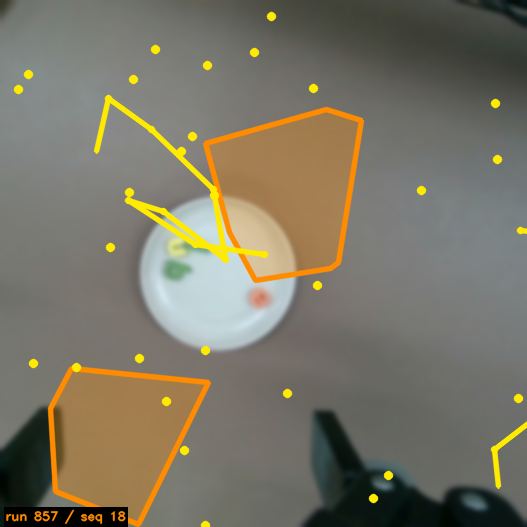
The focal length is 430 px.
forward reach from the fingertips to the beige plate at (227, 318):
401 millimetres
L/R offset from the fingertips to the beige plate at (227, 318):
26 millimetres to the right
